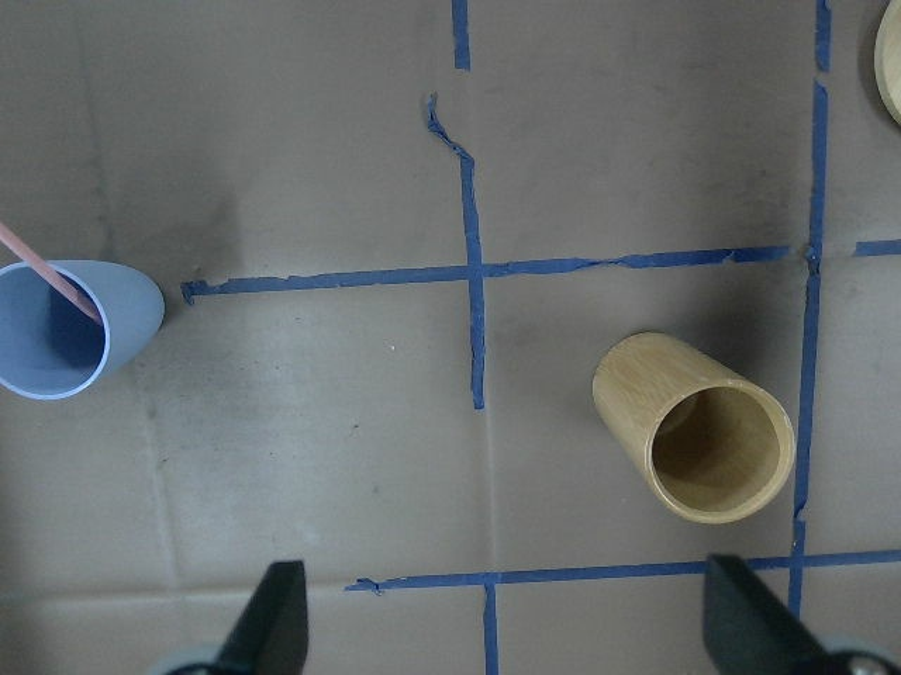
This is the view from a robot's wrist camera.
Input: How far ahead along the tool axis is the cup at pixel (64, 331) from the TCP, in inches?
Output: Approx. 10.6 in
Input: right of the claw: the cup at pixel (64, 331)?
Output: No
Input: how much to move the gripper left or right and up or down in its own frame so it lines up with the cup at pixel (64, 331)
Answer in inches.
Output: Left: 10.5 in; up: 1.5 in
